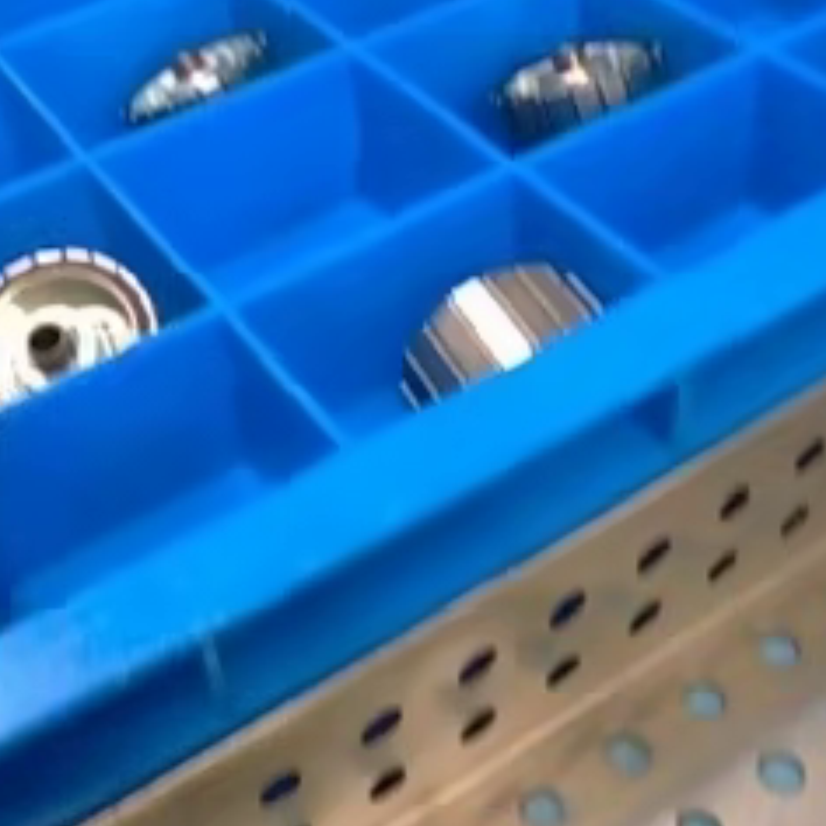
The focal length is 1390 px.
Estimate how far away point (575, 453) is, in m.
0.168
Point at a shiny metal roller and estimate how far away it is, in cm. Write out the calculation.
Position in the image: (495, 320)
Opposite edges: (405, 360), (582, 285)
Span in pixels = √((582 - 405)² + (360 - 285)²) = 192 px
Actual span ≈ 2.9 cm
Depth = focal length · actual span / span in pixels = 1390 · 2.9 / 192 = 21.0 cm
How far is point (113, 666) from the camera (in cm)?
14.3
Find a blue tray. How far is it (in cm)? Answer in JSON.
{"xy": [169, 572], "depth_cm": 15.1}
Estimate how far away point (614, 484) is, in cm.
17.3
